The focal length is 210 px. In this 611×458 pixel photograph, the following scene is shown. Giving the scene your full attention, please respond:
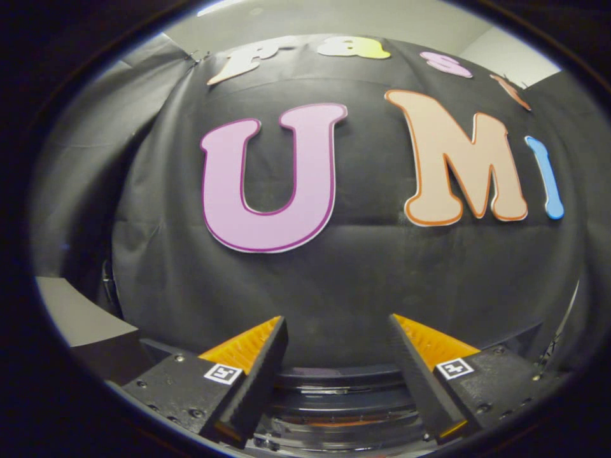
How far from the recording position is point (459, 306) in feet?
0.889

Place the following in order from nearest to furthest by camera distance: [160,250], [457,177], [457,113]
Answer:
[457,177] → [457,113] → [160,250]

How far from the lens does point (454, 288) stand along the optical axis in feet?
0.907

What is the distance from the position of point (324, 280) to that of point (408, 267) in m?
0.137

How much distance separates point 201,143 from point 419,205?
469 millimetres

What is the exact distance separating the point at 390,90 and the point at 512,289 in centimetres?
56.0

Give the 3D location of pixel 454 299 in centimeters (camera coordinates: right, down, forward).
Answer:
(25.6, 14.3, 27.4)

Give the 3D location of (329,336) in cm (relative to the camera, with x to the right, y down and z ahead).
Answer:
(3.5, 21.6, 31.7)

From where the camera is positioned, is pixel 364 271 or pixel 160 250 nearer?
pixel 364 271

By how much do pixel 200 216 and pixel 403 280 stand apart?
1.321ft

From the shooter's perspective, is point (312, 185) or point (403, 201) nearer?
point (403, 201)

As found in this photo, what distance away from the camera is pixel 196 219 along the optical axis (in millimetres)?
393

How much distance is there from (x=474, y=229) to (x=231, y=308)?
0.480 metres

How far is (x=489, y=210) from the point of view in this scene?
268 millimetres

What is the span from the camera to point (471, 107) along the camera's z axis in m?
0.293

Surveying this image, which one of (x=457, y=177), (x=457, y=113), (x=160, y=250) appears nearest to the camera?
(x=457, y=177)

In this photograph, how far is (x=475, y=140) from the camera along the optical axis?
26.8cm

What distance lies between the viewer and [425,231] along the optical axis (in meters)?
0.292

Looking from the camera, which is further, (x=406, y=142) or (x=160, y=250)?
(x=160, y=250)

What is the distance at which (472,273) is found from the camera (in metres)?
0.271

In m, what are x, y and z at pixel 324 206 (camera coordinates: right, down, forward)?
(0.030, -0.041, 0.327)

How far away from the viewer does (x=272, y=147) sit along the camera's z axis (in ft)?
1.167

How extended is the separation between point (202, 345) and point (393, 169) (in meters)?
0.580
